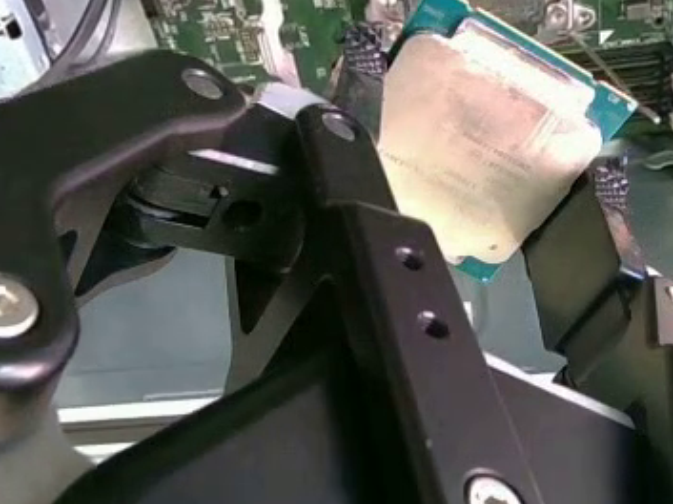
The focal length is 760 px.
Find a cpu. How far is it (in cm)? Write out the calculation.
Position in the image: (485, 146)
Endpoints: (384, 84), (565, 194)
Span in the image = sqrt((565 - 384)**2 + (194 - 84)**2) = 212 px
Actual span ~ 4.0 cm
Depth = focal length * actual span / span in the image = 760 * 4.0 / 212 = 14.3 cm
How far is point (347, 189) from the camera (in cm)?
9.9
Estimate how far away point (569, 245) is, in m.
0.141
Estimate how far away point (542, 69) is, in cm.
14.1
